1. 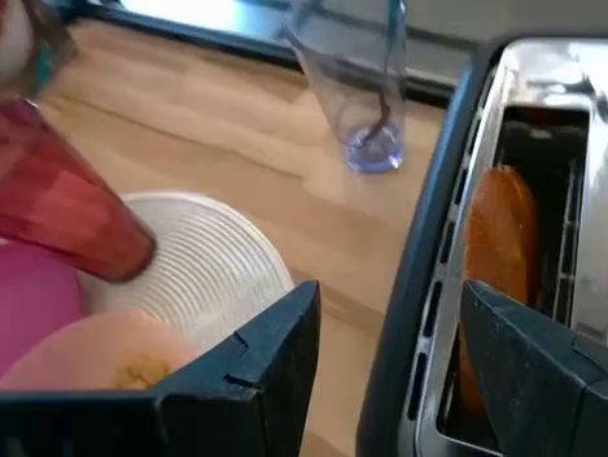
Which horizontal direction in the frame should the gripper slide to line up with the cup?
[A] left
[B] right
[A] left
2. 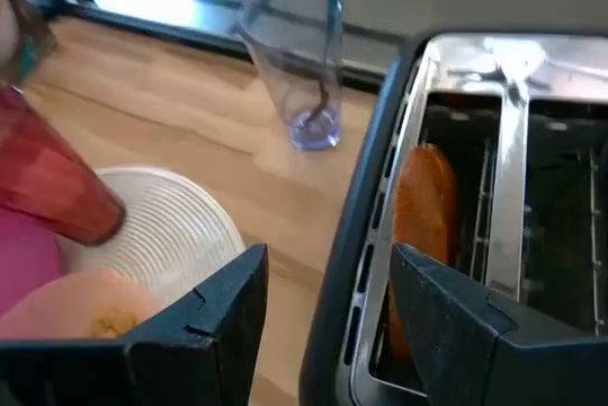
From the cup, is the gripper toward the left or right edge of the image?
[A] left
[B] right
[B] right
